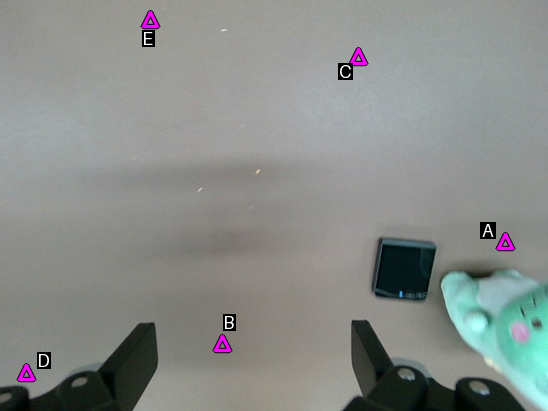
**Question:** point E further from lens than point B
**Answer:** no

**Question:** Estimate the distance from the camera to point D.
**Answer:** From the look of it, point D is 52.8 cm from the camera.

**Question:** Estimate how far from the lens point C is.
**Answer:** In this image, the depth of point C is roughly 39.8 cm.

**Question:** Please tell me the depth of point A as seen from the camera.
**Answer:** The z-distance from the camera to point A is 43.2 cm.

